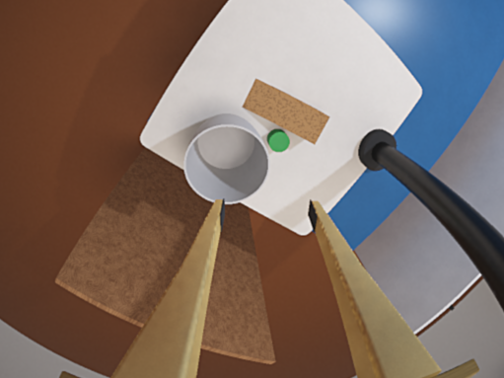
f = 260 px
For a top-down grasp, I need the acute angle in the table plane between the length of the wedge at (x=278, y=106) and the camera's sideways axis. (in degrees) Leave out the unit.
26
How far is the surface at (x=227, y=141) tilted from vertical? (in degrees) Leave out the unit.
90
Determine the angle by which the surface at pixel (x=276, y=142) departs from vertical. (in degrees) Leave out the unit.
90
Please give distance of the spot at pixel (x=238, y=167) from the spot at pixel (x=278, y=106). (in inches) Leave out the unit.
5.4
